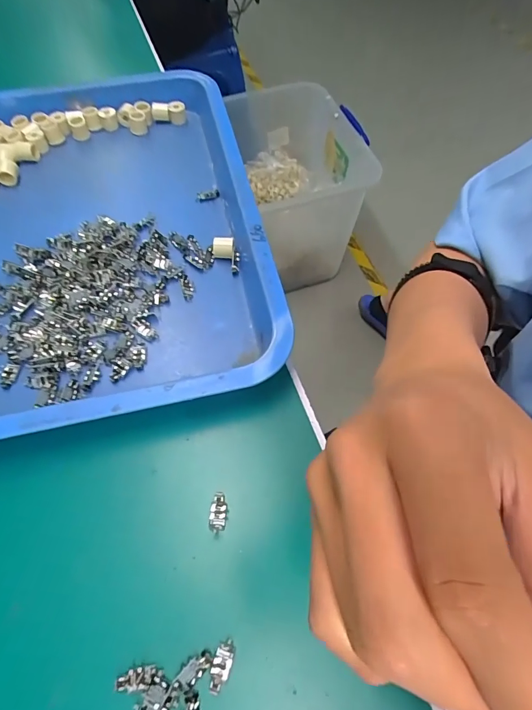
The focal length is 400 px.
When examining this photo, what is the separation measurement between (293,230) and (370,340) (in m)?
0.408

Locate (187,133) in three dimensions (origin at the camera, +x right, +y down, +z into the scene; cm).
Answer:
(-9.9, -27.9, 50.5)

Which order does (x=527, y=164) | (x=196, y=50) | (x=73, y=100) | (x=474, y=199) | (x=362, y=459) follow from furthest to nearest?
(x=196, y=50) > (x=73, y=100) > (x=474, y=199) > (x=527, y=164) > (x=362, y=459)

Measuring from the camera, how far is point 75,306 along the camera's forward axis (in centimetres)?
34.8

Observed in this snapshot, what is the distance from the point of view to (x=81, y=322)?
1.124ft

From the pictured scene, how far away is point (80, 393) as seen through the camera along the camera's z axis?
318mm

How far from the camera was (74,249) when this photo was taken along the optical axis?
37.0cm

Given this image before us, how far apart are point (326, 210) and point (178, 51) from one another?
2.403ft

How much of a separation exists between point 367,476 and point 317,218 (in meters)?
0.965

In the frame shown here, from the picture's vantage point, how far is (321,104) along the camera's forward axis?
3.886 ft

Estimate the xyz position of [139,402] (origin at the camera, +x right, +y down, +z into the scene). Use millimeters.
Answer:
(-90, 33, 282)

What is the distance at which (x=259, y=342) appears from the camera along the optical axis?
13.41 inches

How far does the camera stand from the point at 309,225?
1.012 meters

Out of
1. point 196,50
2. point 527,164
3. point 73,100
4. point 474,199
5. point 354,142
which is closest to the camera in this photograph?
point 527,164

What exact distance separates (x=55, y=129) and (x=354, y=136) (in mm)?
870

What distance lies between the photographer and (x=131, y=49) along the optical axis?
0.793m

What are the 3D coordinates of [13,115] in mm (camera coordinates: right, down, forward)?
(-299, -284, 475)

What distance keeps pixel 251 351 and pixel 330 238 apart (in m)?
0.814

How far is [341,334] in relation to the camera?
120.8cm

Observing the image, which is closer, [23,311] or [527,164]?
[527,164]

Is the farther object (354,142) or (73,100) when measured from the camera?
(354,142)

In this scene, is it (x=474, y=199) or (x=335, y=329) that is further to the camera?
(x=335, y=329)

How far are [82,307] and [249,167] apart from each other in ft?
3.845
